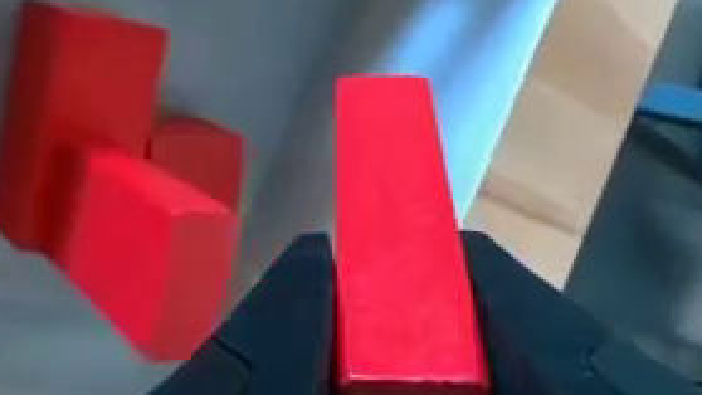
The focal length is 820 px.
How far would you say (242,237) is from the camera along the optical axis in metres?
0.276

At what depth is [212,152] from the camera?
0.756 feet

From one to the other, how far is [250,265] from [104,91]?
0.301 ft

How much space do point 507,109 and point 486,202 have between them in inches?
5.36

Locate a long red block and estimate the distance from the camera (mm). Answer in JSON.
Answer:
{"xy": [396, 179], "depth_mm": 103}

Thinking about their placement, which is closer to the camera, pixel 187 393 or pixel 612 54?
pixel 187 393

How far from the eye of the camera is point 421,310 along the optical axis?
0.085 meters

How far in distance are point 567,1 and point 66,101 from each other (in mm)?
236

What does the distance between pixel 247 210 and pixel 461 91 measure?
0.279ft

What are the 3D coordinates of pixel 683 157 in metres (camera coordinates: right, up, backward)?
(0.709, 0.089, -1.781)

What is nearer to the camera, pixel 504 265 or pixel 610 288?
pixel 504 265

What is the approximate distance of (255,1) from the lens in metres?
0.254

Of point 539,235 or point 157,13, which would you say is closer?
point 157,13

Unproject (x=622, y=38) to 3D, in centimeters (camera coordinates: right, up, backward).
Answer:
(12.8, 7.6, -38.9)

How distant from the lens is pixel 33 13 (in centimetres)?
20.1

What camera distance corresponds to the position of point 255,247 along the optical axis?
27.3 centimetres

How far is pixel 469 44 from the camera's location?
23.6 centimetres

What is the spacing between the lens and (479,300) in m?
0.087
